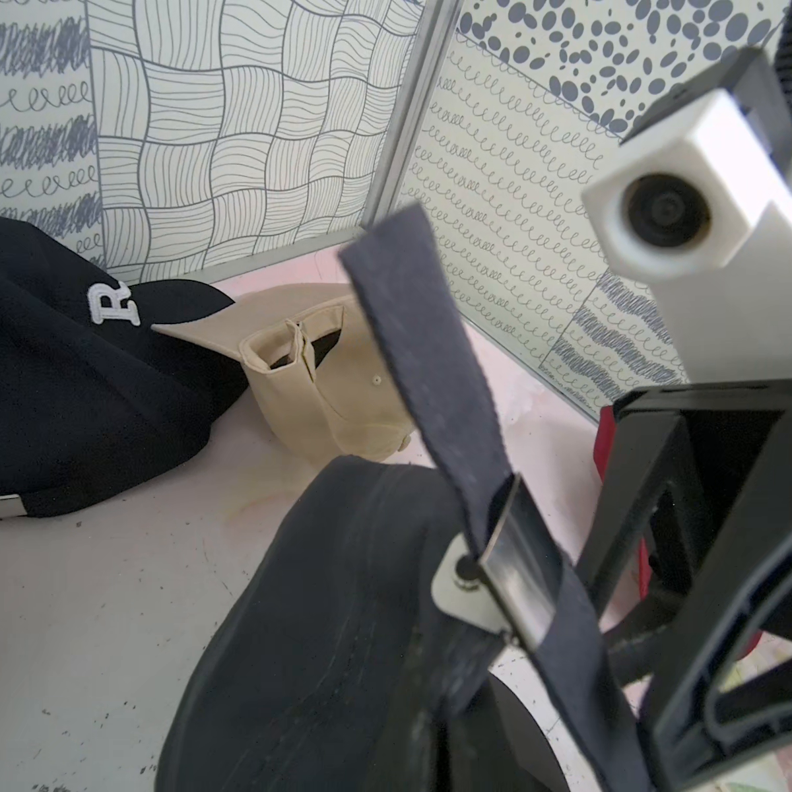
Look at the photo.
> As seen by the hand camera, should the hand move up or down to line up on the metal buckle at (516, 555)?
up
> Distance the end effector must still advance to draw level with the beige cap at (311, 370), in cm? Digits only.
18.5
> Which way is the beige cap at (311, 370), left or right of the gripper jaws?
left
> For the metal buckle at (516, 555), what's the left/right correction for the gripper, in cm? Digits only. Positive means right.
1.2
